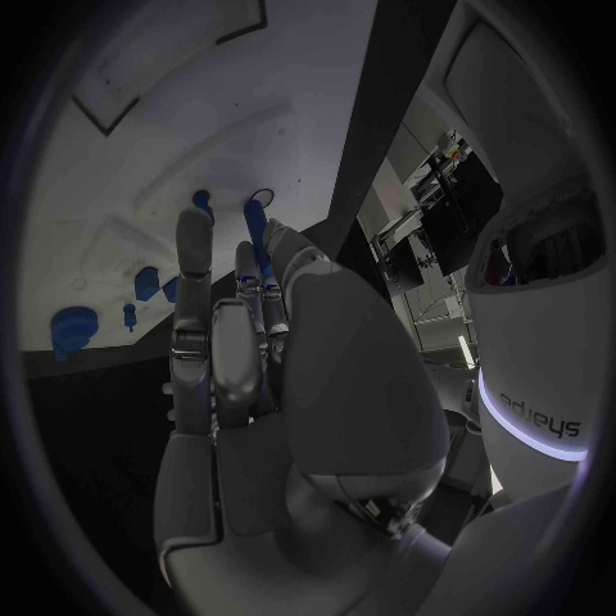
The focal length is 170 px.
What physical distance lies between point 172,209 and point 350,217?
0.273 m

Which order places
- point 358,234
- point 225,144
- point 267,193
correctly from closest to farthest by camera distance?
point 225,144
point 267,193
point 358,234

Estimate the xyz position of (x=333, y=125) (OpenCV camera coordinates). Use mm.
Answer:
(22, -108, 100)

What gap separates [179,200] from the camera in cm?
8.7

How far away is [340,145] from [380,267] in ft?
4.755

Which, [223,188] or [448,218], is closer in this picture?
[223,188]

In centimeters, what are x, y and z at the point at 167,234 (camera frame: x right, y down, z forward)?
(-10.3, -4.4, 10.3)

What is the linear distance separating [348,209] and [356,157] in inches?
4.27

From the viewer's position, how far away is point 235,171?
0.310 feet

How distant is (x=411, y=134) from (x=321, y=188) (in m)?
0.889

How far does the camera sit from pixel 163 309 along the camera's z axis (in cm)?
19.8

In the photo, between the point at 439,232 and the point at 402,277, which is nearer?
the point at 439,232

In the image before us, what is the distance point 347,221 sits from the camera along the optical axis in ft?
0.962

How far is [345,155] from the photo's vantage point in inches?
5.43

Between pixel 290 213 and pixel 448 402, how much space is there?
492 millimetres

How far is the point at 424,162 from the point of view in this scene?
642 mm

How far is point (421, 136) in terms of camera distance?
0.548 metres

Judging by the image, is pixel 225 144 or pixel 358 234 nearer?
pixel 225 144

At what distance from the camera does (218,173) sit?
89 mm

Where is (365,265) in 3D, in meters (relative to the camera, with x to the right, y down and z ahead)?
(0.493, -0.269, 1.316)

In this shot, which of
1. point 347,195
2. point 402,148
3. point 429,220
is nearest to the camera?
point 347,195

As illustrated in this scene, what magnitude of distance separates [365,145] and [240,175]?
0.121m

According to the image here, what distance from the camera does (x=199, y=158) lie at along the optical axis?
73 millimetres
